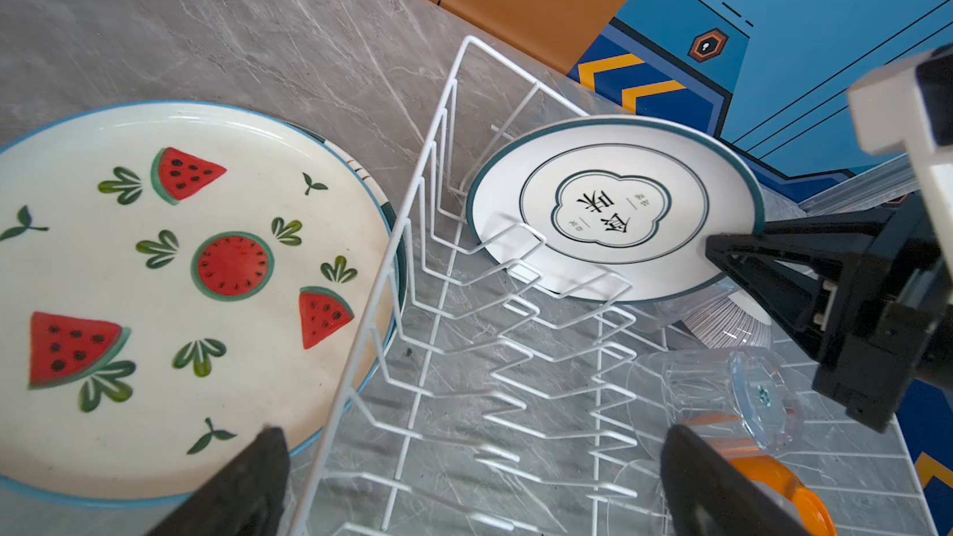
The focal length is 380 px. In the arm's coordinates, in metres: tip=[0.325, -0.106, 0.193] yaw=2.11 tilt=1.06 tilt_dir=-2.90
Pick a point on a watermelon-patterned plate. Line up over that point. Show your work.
Watermelon-patterned plate: at (151, 296)
Where the gripper would land: (335, 461)
Error right in the picture ≈ -0.108 m
Error up in the picture ≈ 0.067 m
Picture right, in the arm's axes = (cos(yaw), sin(yaw)) = (cos(2.11), sin(2.11)) = (-0.513, 0.858)
Picture up, in the arm's axes = (-sin(yaw), cos(yaw)) = (-0.858, -0.513)
Move = error right × picture right + error up × picture up = -0.108 × (-0.513, 0.858) + 0.067 × (-0.858, -0.513) = (-0.002, -0.127) m
New position = tip + move = (0.325, -0.106) + (-0.002, -0.127) = (0.323, -0.233) m
Length of the move = √((-0.002)² + (-0.127)²) = 0.127 m
Lined up before the move (within 0.02 m)? 0.127 ≥ 0.02, so no
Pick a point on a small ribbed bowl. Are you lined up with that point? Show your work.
Small ribbed bowl: at (728, 317)
Where the gripper would land: (335, 461)
Error right in the picture ≈ 0.315 m
Error up in the picture ≈ 0.104 m
Picture right, in the arm's axes = (cos(yaw), sin(yaw)) = (cos(2.11), sin(2.11)) = (-0.513, 0.858)
Picture up, in the arm's axes = (-sin(yaw), cos(yaw)) = (-0.858, -0.513)
Move = error right × picture right + error up × picture up = 0.315 × (-0.513, 0.858) + 0.104 × (-0.858, -0.513) = (-0.251, 0.217) m
New position = tip + move = (0.325, -0.106) + (-0.251, 0.217) = (0.074, 0.111) m
Length of the move = √((-0.251)² + 0.217²) = 0.332 m
Lined up (within 0.02 m)? 0.332 ≥ 0.02, so no
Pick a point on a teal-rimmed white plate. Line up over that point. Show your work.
Teal-rimmed white plate: at (614, 207)
Where the gripper would land: (335, 461)
Error right in the picture ≈ 0.131 m
Error up in the picture ≈ 0.134 m
Picture right, in the arm's axes = (cos(yaw), sin(yaw)) = (cos(2.11), sin(2.11)) = (-0.513, 0.858)
Picture up, in the arm's axes = (-sin(yaw), cos(yaw)) = (-0.858, -0.513)
Move = error right × picture right + error up × picture up = 0.131 × (-0.513, 0.858) + 0.134 × (-0.858, -0.513) = (-0.182, 0.044) m
New position = tip + move = (0.325, -0.106) + (-0.182, 0.044) = (0.143, -0.062) m
Length of the move = √((-0.182)² + 0.044²) = 0.187 m
Lined up before the move (within 0.02 m)? 0.187 ≥ 0.02, so no
